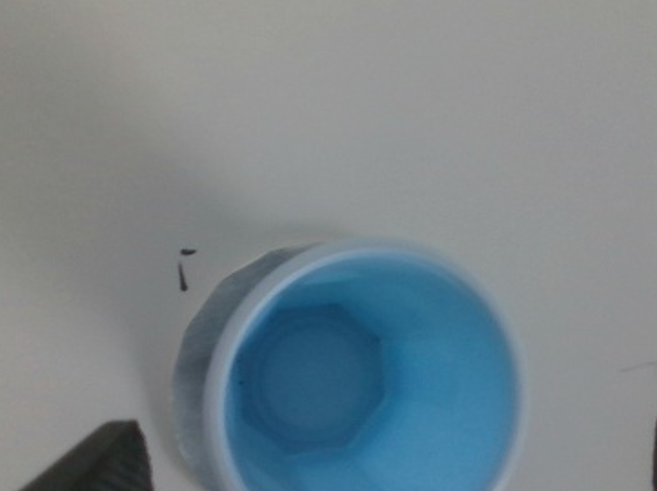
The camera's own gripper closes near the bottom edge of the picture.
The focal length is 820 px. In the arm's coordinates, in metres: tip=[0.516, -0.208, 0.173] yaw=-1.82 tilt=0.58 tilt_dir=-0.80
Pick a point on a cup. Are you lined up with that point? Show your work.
Cup: at (355, 399)
Spot straight below the gripper: (263, 426)
Gap right in the picture ≈ 0.026 m
Gap up in the picture ≈ 0.007 m
Picture right, in the arm's axes = (cos(yaw), sin(yaw)) = (cos(-1.82), sin(-1.82)) = (-0.247, -0.969)
Picture up, in the arm's axes = (-sin(yaw), cos(yaw)) = (0.969, -0.247)
Move = gap right * picture right + gap up * picture up = 0.026 * (-0.247, -0.969) + 0.007 * (0.969, -0.247) = (0.000, -0.027) m
Goal = tip + move = (0.516, -0.208) + (0.000, -0.027) = (0.516, -0.235) m
Length of the move = sqrt(0.000^2 + (-0.027)^2) = 0.027 m
Lined up (within 0.02 m)? 0.027 >= 0.02, so no
